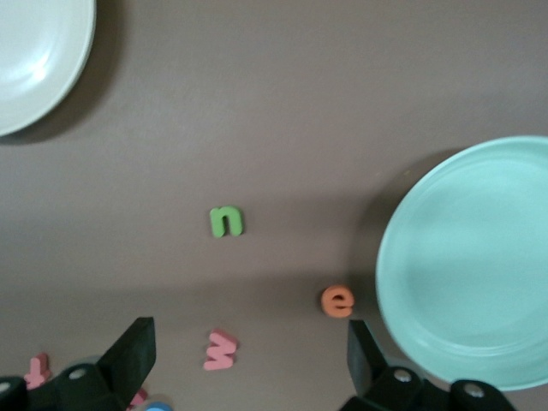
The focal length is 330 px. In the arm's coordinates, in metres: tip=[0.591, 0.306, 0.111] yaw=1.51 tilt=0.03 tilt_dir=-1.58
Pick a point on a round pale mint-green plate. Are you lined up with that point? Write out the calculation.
Round pale mint-green plate: at (463, 260)
Spot straight below the gripper: (266, 262)
Gap right in the picture ≈ 0.160 m
Gap up in the picture ≈ 0.002 m
Picture right, in the arm's axes = (cos(yaw), sin(yaw)) = (cos(1.51), sin(1.51)) = (0.061, 0.998)
Picture up, in the arm's axes = (-sin(yaw), cos(yaw)) = (-0.998, 0.061)
Move = gap right * picture right + gap up * picture up = 0.160 * (0.061, 0.998) + 0.002 * (-0.998, 0.061) = (0.008, 0.160) m
New position = tip + move = (0.591, 0.306) + (0.008, 0.160) = (0.599, 0.466) m
Distance to move = sqrt(0.008^2 + 0.160^2) = 0.160 m
Lined up (within 0.02 m)? 0.160 >= 0.02, so no
